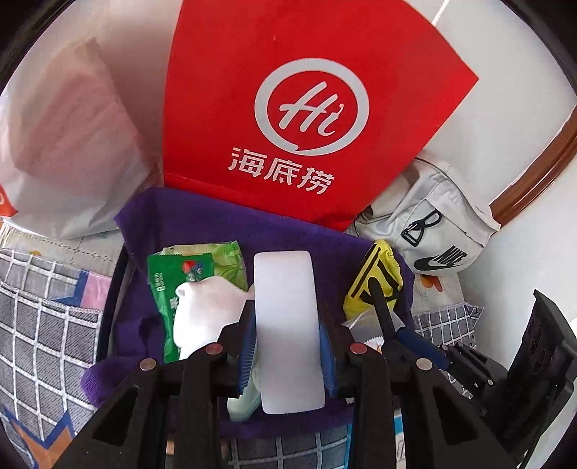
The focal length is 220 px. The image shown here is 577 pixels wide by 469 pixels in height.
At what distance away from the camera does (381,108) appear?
13.2cm

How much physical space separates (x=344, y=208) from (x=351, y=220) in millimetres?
30

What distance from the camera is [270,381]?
86mm

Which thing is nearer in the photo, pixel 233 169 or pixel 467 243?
pixel 233 169

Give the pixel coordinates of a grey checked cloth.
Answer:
[43, 325]

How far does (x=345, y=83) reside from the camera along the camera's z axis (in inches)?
4.61

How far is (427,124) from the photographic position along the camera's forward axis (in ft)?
0.456

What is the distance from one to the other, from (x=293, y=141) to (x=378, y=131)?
0.234 feet

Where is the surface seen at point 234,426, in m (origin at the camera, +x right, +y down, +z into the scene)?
(-0.039, 0.133, 0.126)

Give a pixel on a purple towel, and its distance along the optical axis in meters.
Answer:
(231, 220), 0.219 meters

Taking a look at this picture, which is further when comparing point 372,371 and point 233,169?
point 233,169

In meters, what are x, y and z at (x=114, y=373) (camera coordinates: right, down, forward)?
(-0.130, 0.093, 0.112)

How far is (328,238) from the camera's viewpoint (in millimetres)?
256

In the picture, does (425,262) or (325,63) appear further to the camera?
(425,262)

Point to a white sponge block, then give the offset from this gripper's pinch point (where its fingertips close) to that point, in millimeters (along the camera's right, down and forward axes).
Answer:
(287, 325), offset (1, -2, -35)

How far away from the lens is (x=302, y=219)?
248 mm

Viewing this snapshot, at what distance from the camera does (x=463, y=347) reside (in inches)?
5.67

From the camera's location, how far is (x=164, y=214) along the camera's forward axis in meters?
0.193

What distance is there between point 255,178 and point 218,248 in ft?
0.241

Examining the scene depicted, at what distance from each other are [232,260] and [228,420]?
14.0 cm
